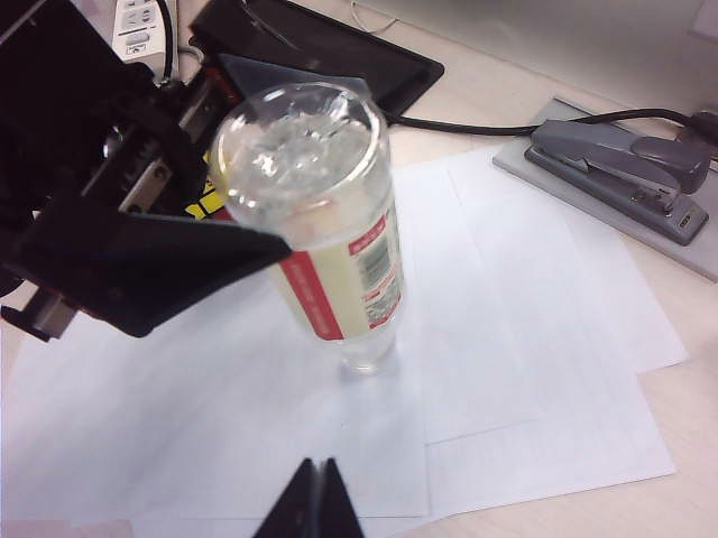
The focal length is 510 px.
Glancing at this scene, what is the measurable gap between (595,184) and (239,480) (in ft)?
1.052

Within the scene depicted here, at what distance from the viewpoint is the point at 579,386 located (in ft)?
1.049

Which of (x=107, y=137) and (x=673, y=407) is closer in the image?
(x=107, y=137)

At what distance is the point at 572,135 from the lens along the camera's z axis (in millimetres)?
375

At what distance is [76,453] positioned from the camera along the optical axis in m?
0.337

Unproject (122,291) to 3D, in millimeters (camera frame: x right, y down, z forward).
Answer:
(-92, 9, 193)

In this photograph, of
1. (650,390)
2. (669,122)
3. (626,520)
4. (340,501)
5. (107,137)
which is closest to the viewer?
(340,501)

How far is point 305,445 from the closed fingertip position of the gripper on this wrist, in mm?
240

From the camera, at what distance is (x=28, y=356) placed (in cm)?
37.8

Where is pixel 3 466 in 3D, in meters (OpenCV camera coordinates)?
(-0.240, 0.132, 0.337)

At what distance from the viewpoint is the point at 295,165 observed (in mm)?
172

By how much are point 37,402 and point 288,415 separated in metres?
0.181

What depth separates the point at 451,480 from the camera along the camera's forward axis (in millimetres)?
301

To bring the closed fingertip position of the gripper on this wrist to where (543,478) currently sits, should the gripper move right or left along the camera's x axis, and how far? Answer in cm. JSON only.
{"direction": "right", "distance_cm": 11.2}

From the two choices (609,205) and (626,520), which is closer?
(626,520)

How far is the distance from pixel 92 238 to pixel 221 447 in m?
0.199

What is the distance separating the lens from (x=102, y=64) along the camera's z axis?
201mm

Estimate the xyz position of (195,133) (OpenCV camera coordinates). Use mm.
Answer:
(-78, -61, 236)

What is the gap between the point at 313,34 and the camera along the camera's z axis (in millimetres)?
528

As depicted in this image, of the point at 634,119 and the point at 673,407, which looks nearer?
the point at 673,407

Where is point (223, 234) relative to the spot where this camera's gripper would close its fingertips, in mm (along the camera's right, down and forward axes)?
(-38, -48, 72)

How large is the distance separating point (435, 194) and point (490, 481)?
0.216 metres

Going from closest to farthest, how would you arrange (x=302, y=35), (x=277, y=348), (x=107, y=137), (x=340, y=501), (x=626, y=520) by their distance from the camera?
(x=340, y=501)
(x=107, y=137)
(x=626, y=520)
(x=277, y=348)
(x=302, y=35)

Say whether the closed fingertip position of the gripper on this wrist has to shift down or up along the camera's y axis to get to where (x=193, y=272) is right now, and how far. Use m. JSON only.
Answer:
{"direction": "up", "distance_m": 0.035}

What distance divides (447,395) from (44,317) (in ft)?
0.748

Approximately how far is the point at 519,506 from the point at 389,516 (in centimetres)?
7.4

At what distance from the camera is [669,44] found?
37.0cm
